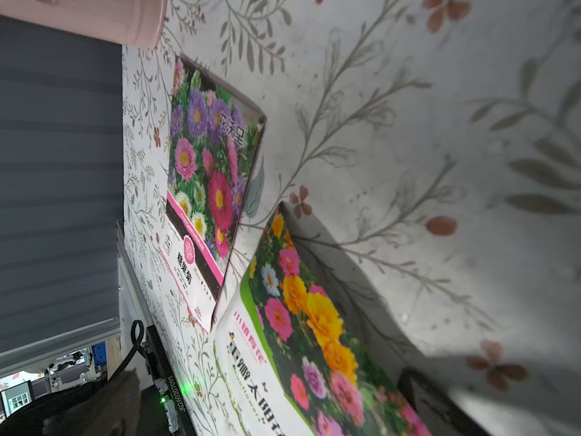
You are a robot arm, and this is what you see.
- To slide the mixed-flower packet located at x=216, y=122 toward the pink cup, which way do I push it, right or left, from the camera's view?
= left
- In image terms, which way, left or right, should the gripper shift to go from the mixed-flower packet located at x=216, y=122 over to the pink cup?
= left
- If the picture were flipped upside down, would the pink cup be above the mixed-flower packet located at x=216, y=122?
= no
